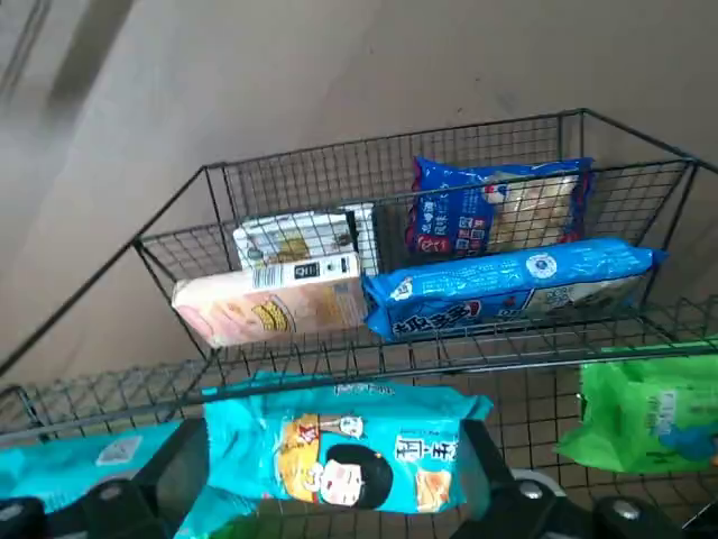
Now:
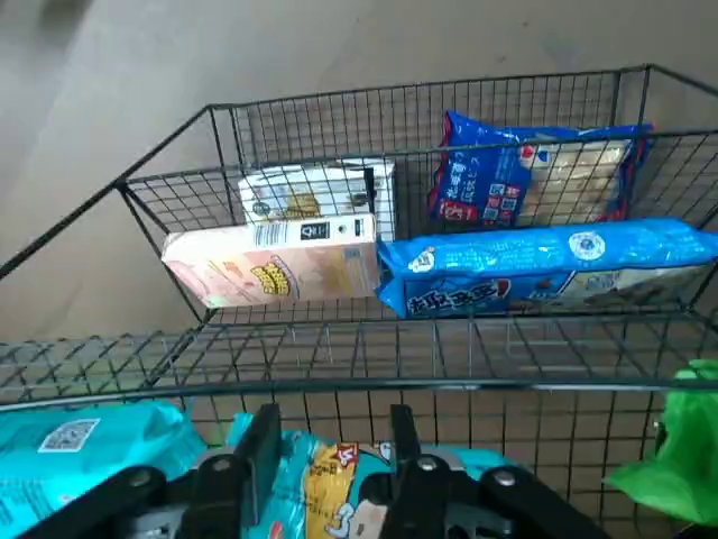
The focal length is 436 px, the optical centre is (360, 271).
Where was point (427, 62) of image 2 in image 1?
[395, 116]
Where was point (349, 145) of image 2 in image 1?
[331, 192]
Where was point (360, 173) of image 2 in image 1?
[343, 216]
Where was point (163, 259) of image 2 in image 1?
[173, 305]
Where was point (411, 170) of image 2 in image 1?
[388, 211]
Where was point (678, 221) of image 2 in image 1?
[617, 239]
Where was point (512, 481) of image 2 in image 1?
on the gripper
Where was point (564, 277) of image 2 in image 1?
[525, 295]
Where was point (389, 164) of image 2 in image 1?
[367, 209]
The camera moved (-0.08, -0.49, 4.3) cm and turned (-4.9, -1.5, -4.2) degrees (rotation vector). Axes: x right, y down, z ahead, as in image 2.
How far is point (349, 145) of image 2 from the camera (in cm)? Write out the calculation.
Same point in image 1: (331, 192)
Lens distortion: small
Corrected for the turn = (331, 192) rotated by (4.9, 1.5, 4.2) degrees = (349, 151)
Parallax in y = 151 - 145 = 6 px, too small to triangulate
Estimated depth: about 47.0 cm
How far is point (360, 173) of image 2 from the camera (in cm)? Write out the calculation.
Same point in image 1: (343, 216)
Lens distortion: small
Corrected for the turn = (343, 216) rotated by (4.9, 1.5, 4.2) degrees = (360, 177)
Parallax in y = 177 - 173 = 4 px, too small to triangulate
Estimated depth: about 42.4 cm
